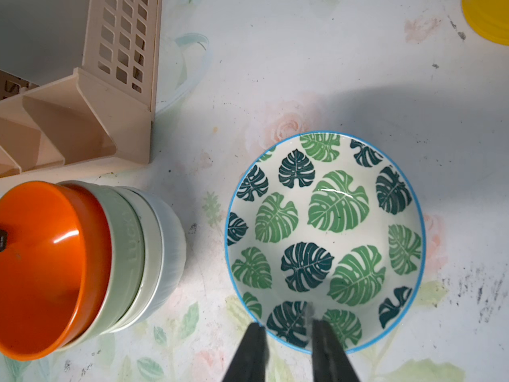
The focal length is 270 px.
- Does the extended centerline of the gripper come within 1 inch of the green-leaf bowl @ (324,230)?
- no
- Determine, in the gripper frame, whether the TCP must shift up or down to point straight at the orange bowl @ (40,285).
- down
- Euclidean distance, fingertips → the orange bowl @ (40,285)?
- 9.2 inches
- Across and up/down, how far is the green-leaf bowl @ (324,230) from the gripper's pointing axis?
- right: 1.3 inches; down: 1.7 inches
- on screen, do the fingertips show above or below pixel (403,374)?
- above
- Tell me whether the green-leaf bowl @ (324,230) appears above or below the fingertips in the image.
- above
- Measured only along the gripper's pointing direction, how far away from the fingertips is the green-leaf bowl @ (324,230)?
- 4.4 inches
